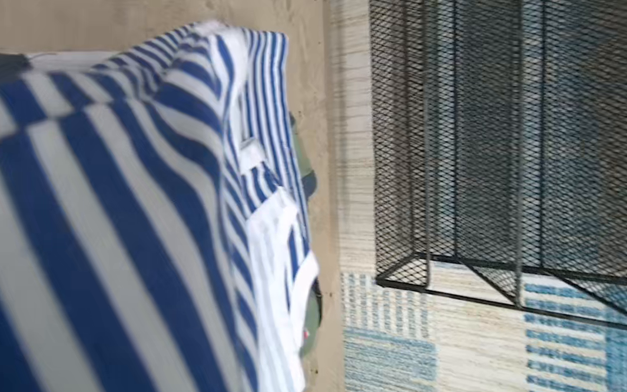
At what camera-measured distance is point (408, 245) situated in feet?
1.65

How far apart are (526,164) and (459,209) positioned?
0.246 feet

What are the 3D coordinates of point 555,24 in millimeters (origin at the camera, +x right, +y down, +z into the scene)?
(229, -161, 441)

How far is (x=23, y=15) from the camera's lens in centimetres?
15.9

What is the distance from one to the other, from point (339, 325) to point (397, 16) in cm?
36.3

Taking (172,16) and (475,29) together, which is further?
(475,29)

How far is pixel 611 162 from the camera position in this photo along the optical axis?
437mm

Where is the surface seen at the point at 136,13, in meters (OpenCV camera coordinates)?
(-0.112, -0.109, 0.225)

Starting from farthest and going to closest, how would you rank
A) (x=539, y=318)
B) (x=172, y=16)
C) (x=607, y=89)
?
(x=539, y=318), (x=607, y=89), (x=172, y=16)

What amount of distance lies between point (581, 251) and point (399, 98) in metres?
0.22

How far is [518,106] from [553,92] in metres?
0.03

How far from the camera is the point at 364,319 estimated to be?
0.54 meters

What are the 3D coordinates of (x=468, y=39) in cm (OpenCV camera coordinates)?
(16.1, -16.2, 46.8)

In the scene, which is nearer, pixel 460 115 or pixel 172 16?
pixel 172 16

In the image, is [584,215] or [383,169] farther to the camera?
[383,169]

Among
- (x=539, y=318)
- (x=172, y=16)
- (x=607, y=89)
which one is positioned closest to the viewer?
(x=172, y=16)

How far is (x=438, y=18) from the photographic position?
472mm

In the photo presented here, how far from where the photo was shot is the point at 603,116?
0.44 metres

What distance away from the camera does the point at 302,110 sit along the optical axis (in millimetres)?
444

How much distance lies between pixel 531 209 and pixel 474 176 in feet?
0.19

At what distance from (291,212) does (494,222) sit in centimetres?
28.1

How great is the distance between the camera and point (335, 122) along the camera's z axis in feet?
1.71

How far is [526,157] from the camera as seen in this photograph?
463 millimetres
